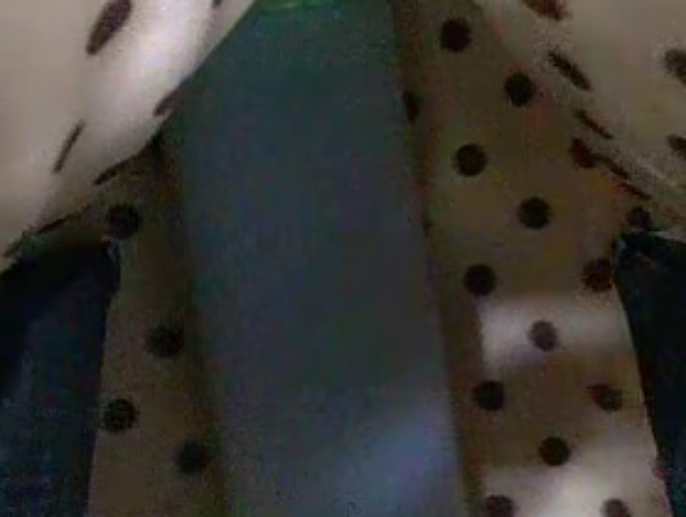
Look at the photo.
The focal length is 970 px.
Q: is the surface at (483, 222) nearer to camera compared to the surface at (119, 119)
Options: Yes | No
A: No
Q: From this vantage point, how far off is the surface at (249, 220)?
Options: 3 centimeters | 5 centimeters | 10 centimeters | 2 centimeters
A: 10 centimeters
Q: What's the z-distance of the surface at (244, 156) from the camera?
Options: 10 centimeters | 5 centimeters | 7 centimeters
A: 10 centimeters
